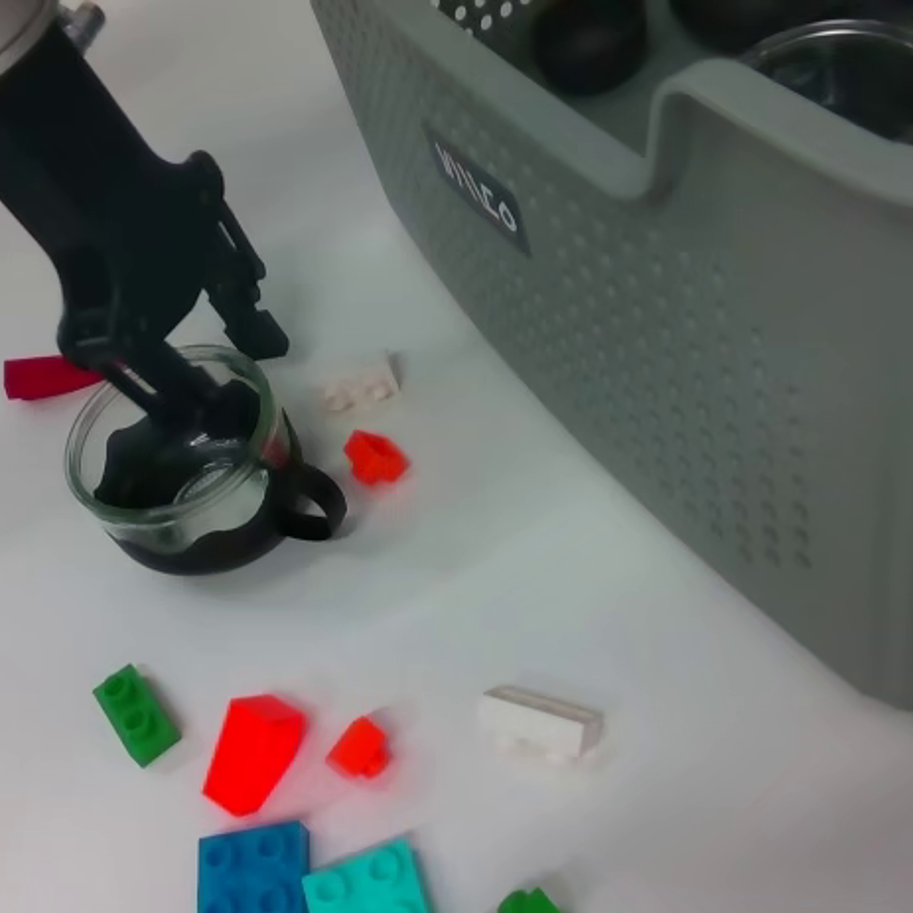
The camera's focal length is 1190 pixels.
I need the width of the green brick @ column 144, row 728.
About 0.6 inches.

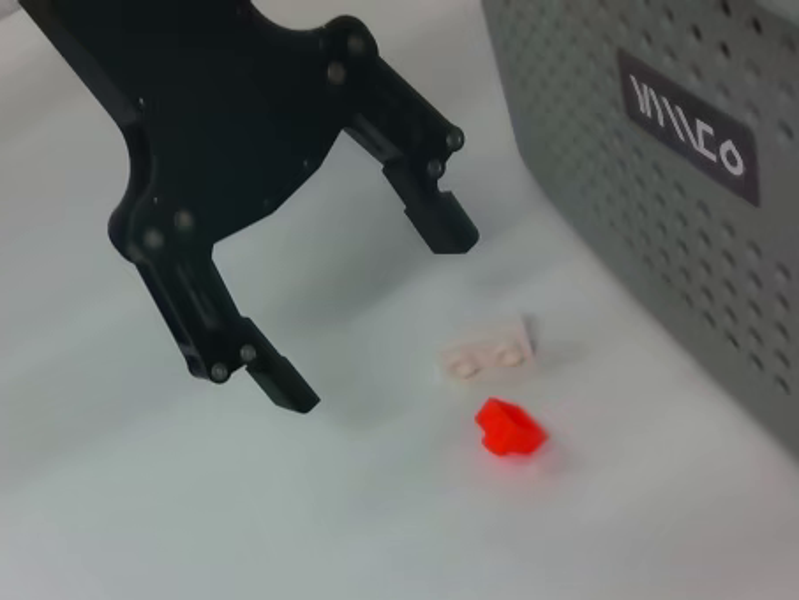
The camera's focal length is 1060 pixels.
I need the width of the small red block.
About 0.8 inches.

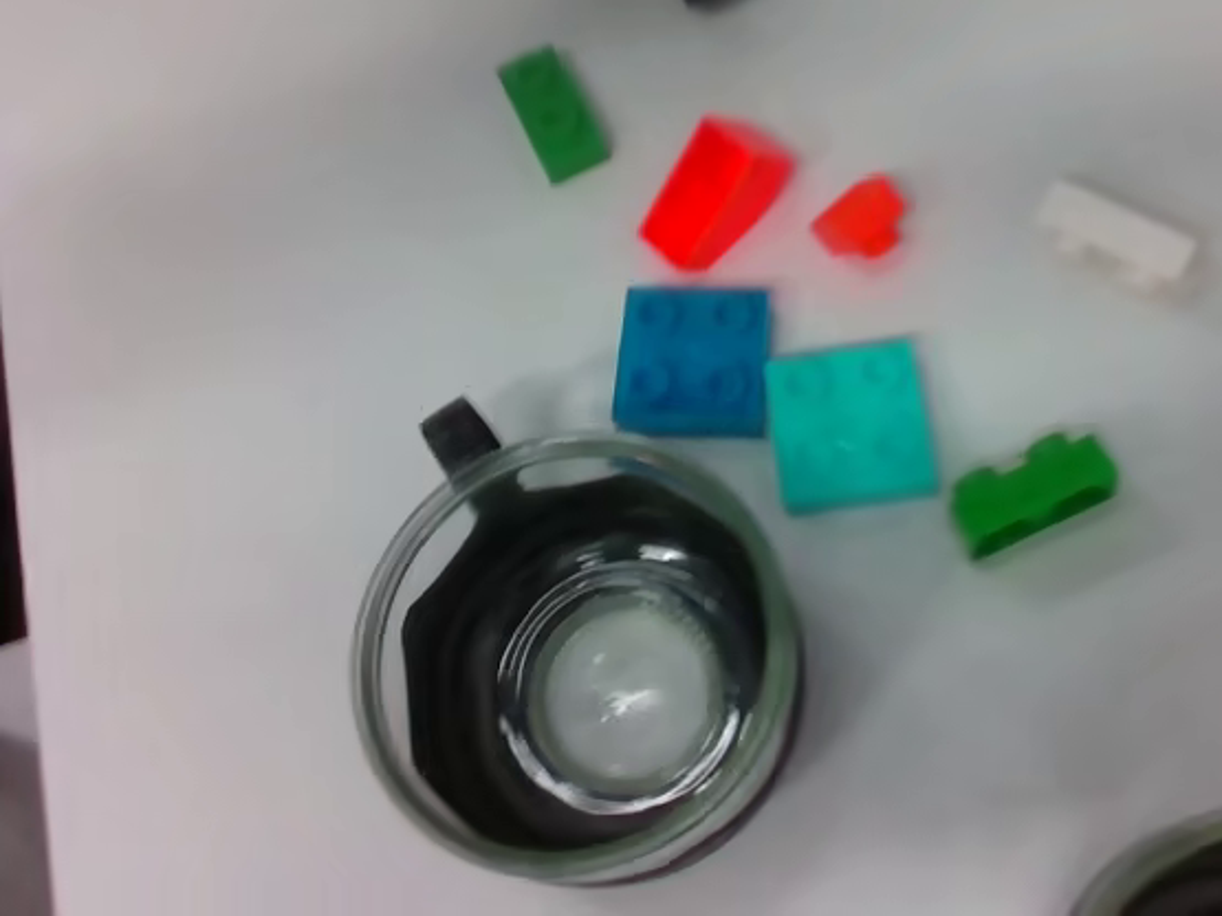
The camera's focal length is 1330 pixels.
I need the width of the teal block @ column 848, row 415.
About 1.2 inches.

